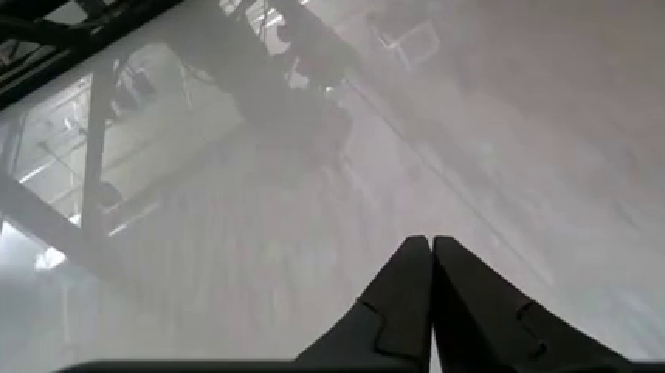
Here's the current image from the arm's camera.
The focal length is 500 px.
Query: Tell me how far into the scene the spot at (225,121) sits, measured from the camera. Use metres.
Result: roughly 0.393 metres
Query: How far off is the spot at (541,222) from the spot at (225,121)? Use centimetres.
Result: roughly 26.0 centimetres
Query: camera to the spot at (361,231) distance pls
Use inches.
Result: roughly 10.0 inches
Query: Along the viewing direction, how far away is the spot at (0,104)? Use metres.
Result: roughly 0.667 metres
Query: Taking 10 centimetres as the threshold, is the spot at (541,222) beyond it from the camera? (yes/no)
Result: yes
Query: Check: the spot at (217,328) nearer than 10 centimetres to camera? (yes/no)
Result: no
